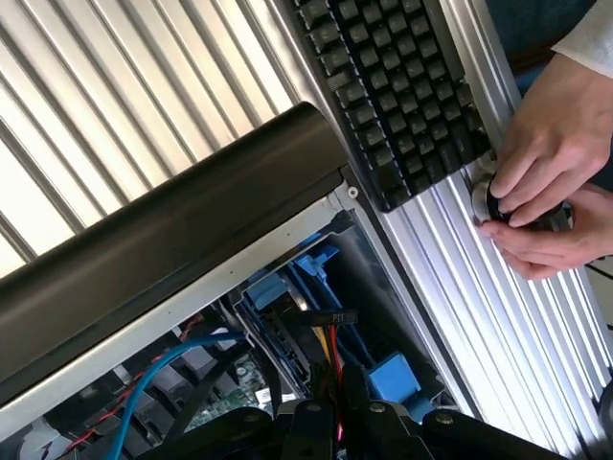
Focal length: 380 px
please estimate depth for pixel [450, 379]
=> The depth is 0.195 meters.
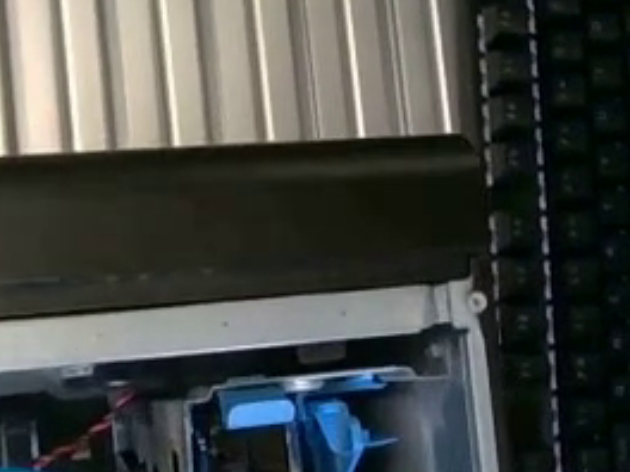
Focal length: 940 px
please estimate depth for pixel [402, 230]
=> The depth is 0.223 meters.
